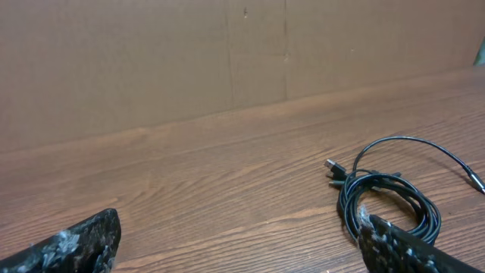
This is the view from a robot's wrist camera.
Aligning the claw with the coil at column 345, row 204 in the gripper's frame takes 12.7 cm right and 13.7 cm down.
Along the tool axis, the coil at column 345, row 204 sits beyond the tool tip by 16.7 cm.
